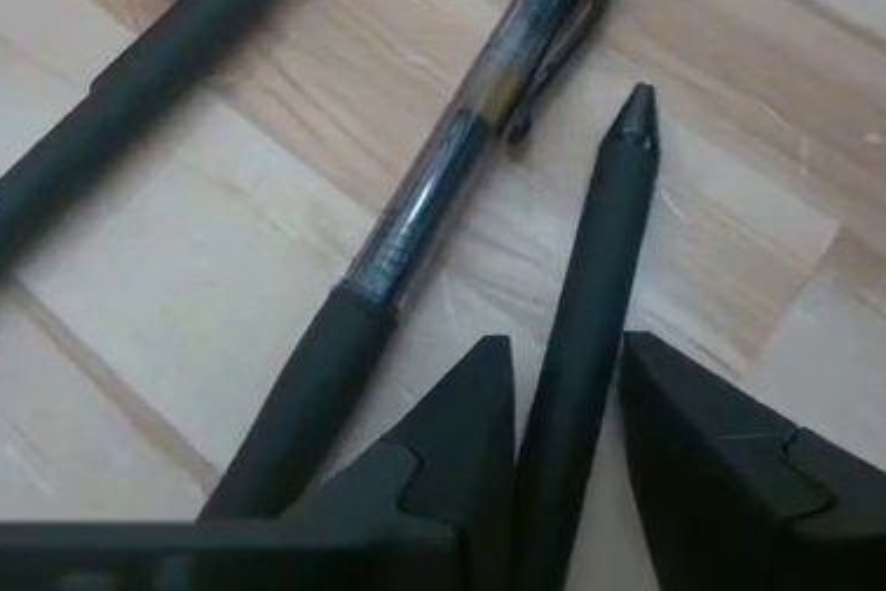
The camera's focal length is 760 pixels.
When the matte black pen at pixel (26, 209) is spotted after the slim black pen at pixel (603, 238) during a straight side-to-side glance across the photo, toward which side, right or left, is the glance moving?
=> left
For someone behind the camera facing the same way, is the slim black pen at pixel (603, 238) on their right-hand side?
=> yes
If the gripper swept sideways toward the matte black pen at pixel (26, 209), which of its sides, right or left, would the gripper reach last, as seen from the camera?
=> left
